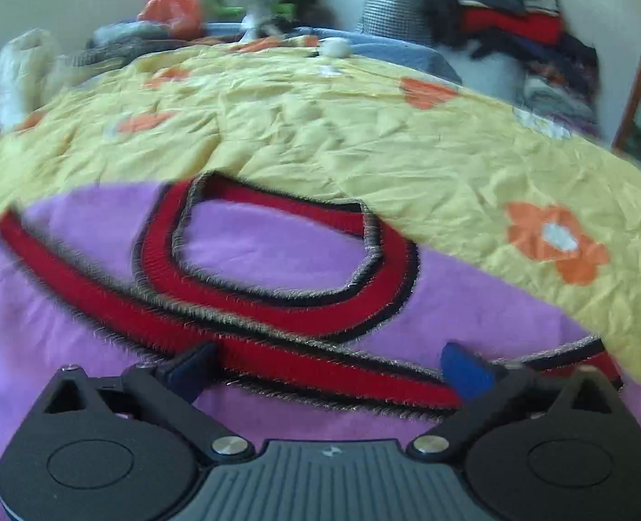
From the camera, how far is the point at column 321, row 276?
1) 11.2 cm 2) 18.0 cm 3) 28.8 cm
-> 2
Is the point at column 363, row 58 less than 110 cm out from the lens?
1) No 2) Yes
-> 2
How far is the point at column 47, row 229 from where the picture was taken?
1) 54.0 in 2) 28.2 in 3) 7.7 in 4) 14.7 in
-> 3
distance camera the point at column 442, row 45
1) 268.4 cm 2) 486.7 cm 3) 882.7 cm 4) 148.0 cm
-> 4
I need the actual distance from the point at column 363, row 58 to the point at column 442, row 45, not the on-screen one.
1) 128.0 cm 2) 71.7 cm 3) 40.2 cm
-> 1
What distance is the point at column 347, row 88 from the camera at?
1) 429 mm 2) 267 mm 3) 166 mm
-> 1
